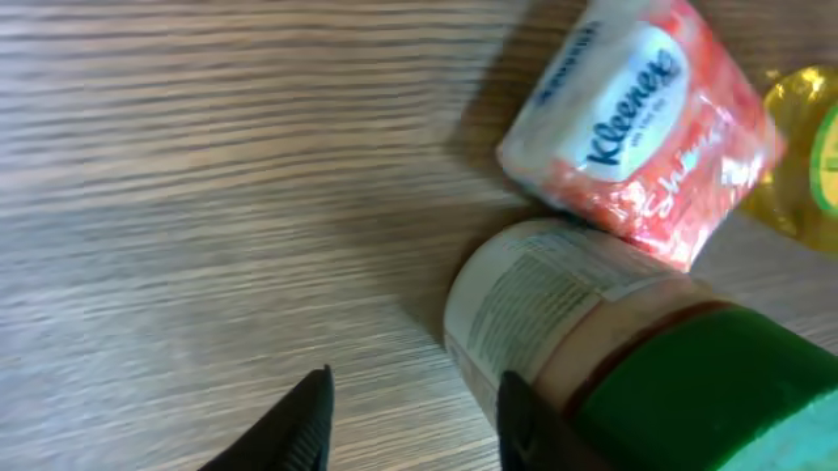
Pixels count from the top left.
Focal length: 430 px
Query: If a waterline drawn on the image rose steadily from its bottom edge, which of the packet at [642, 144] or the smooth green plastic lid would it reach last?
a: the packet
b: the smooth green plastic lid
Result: a: the packet
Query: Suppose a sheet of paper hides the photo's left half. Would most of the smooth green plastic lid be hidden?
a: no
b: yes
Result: a: no
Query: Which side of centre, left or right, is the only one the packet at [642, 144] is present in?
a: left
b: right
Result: b: right
